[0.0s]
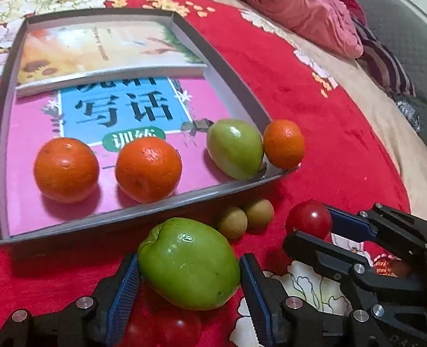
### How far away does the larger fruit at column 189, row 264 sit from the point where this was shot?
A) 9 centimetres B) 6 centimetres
A

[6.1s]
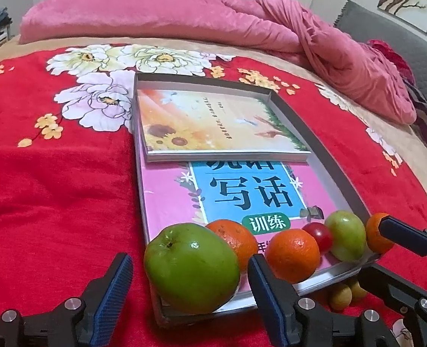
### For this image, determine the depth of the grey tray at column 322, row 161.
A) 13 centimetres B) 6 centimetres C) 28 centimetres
C

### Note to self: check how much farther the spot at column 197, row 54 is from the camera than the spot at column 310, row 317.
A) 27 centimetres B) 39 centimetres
B

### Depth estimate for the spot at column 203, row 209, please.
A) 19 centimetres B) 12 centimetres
A

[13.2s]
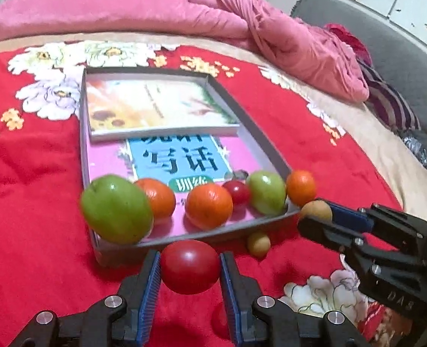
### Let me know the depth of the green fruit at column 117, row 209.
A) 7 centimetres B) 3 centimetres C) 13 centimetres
C

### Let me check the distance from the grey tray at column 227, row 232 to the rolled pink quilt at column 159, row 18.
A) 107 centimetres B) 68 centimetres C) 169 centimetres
B

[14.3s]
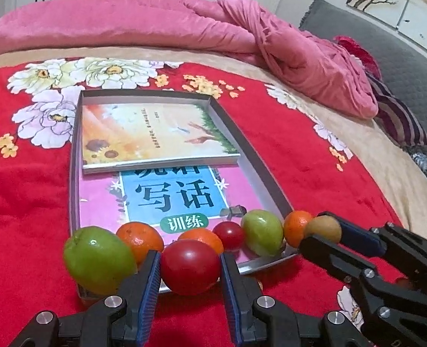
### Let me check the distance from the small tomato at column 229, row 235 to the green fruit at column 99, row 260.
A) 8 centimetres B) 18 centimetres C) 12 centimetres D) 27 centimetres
C

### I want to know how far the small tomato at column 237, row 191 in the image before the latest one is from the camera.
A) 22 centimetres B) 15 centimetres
A

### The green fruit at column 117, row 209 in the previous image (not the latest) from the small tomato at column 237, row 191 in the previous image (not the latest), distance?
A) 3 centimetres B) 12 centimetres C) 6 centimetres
B

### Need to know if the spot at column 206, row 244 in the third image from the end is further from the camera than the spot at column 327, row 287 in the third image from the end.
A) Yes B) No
B

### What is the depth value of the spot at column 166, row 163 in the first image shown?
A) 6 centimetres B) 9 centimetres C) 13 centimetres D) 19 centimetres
C

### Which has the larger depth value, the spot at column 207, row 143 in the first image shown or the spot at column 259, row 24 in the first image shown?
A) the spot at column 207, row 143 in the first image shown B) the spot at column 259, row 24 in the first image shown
B

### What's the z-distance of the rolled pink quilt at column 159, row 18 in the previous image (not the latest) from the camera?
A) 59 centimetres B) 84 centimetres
A

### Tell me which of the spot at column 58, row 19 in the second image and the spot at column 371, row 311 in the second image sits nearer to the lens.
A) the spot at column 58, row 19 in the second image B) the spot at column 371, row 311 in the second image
B

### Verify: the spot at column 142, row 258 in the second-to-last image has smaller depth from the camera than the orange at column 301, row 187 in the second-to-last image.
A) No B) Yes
B

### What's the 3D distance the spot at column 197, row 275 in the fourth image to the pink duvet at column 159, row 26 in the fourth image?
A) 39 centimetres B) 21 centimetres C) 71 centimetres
C

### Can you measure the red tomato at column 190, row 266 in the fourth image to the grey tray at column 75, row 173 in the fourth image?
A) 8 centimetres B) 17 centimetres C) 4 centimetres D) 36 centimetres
B

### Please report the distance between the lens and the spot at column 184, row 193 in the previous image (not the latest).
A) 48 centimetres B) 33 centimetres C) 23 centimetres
C

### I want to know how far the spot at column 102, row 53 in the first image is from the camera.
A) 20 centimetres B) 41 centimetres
A

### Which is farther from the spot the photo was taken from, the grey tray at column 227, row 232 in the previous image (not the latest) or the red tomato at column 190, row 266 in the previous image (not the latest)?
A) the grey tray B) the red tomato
A

